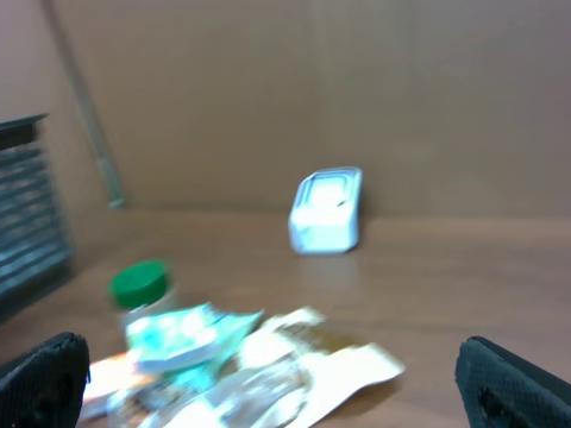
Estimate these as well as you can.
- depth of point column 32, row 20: 88.8 cm.
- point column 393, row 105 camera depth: 59.1 cm.
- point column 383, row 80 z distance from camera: 58.3 cm.
